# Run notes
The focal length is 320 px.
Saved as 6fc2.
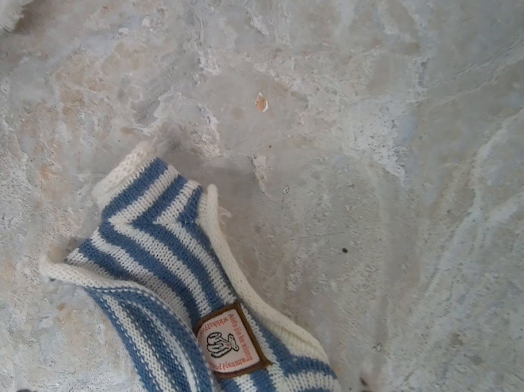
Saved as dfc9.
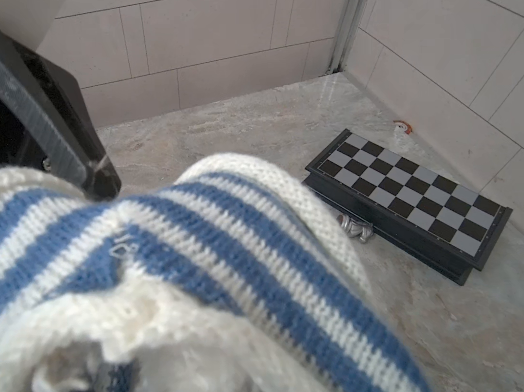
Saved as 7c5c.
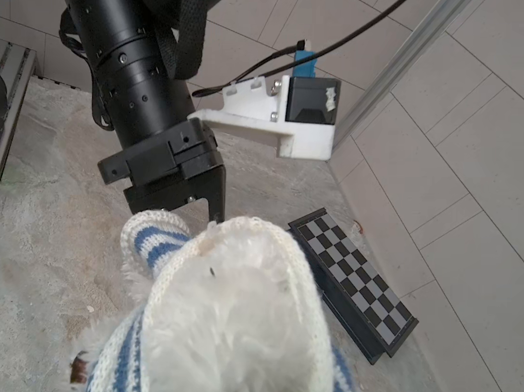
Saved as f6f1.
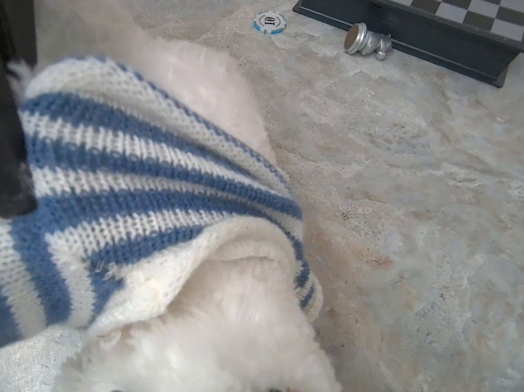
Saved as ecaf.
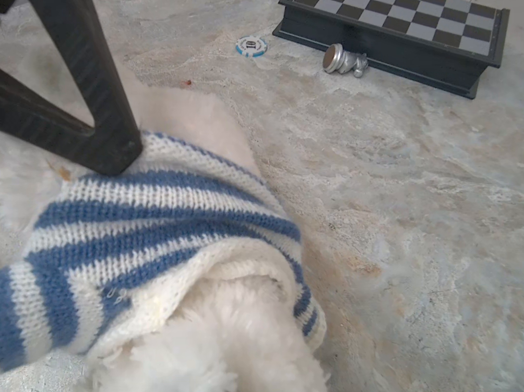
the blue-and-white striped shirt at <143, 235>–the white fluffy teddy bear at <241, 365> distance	1.9 in
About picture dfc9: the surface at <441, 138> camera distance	26.3 in
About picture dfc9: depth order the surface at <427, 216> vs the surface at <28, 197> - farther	the surface at <427, 216>
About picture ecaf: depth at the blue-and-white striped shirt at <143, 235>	3.8 in
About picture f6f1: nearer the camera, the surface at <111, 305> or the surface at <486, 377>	the surface at <111, 305>
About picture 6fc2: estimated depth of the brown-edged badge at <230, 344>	6.5 in
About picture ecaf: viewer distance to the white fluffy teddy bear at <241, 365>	3.7 in
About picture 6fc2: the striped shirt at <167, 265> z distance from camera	6.8 in
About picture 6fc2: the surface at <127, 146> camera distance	7.6 in
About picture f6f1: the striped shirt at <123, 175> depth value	3.3 in
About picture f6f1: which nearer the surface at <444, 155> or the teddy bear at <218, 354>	the teddy bear at <218, 354>
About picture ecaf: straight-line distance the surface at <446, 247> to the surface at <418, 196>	2.0 in
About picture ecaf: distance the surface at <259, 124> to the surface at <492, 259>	9.2 in
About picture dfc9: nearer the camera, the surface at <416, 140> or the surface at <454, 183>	the surface at <454, 183>
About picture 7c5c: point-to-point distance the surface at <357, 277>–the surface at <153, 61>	20.5 in
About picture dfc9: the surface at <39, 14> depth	5.6 in
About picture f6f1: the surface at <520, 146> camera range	15.3 in
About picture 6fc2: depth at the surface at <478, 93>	9.3 in
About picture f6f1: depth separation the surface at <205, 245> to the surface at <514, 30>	13.0 in
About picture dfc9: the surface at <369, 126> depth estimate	27.1 in
